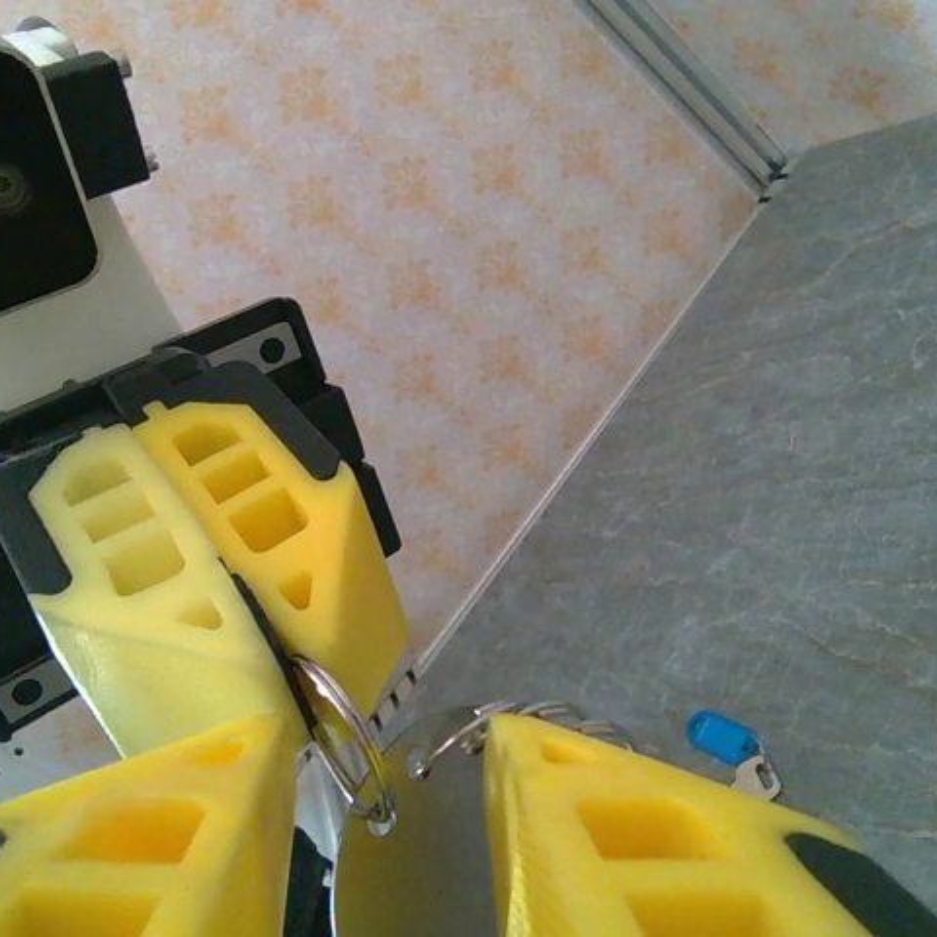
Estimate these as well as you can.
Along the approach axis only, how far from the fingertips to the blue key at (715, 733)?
24.7 cm
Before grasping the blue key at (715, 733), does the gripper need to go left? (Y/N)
N
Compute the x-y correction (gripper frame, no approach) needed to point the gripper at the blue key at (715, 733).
right by 18.1 cm, down by 25.0 cm
